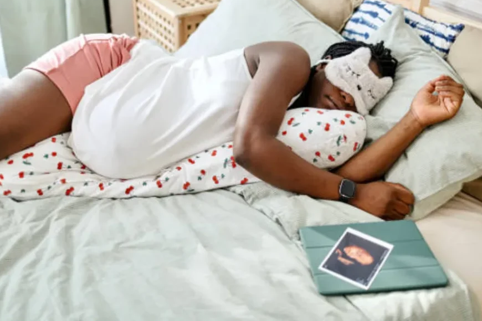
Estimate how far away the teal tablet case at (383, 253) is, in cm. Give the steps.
Edges: (308, 262), (433, 254)
Actual size ≈ 26.4 cm
Apparent size = √((433 - 308)² + (262 - 254)²) = 125 px
Focal length ≈ 550 px
Distance = focal length × actual size / apparent size = 550 × 26.4 / 125 = 116.2 cm
